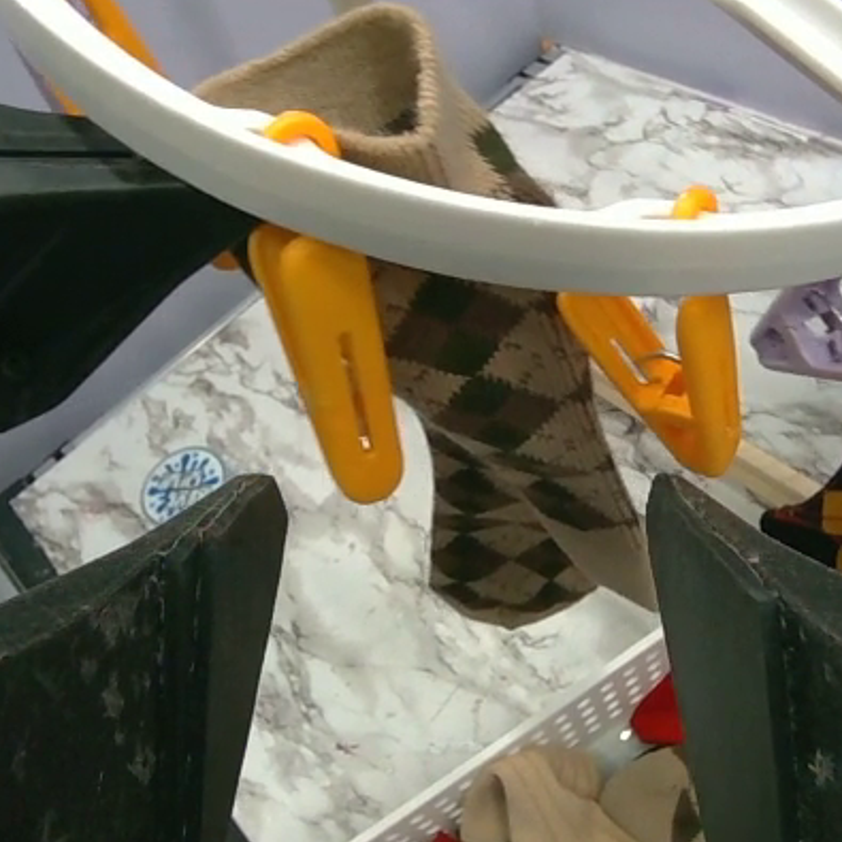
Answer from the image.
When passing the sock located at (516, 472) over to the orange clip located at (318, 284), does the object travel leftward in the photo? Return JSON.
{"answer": "yes"}
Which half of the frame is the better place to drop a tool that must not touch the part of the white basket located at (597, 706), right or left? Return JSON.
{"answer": "left"}
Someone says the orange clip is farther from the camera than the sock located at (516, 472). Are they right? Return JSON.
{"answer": "no"}
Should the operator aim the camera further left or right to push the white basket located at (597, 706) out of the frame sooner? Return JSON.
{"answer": "left"}
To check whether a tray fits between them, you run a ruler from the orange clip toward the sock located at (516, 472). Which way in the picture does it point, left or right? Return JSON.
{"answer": "right"}
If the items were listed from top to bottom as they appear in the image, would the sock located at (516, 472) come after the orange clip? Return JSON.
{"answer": "yes"}
